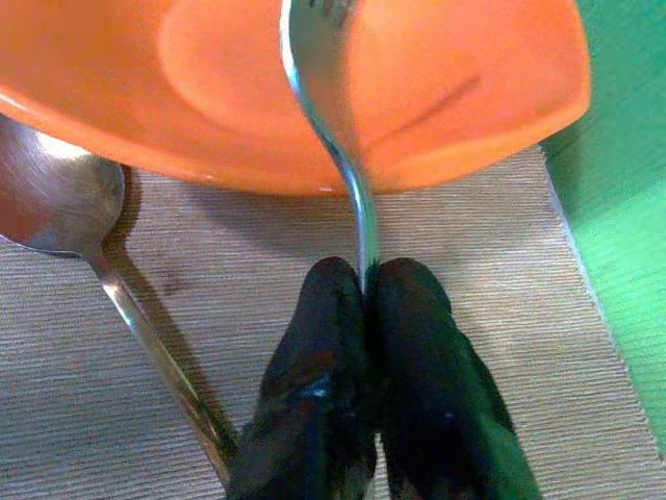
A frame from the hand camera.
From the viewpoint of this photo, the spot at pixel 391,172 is 0.103 metres away.
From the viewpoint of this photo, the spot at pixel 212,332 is 0.130 metres away.
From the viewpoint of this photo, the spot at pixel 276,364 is 0.070 metres away.
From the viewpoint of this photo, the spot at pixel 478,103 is 0.149 metres away.
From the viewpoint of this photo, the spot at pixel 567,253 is 0.173 metres away.
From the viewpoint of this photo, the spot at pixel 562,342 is 0.156 metres away.
